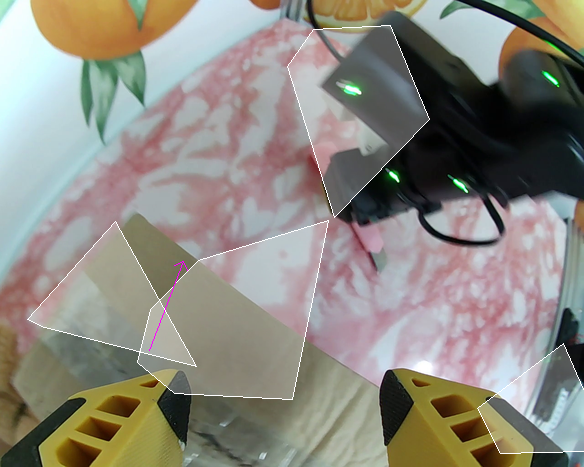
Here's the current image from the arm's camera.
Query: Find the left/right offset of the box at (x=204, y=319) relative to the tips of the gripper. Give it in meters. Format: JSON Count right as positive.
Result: {"right_m": -0.028}
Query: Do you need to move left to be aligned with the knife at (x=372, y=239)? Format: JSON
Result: {"estimate": false}
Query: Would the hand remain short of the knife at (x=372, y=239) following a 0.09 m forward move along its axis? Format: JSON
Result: {"estimate": true}
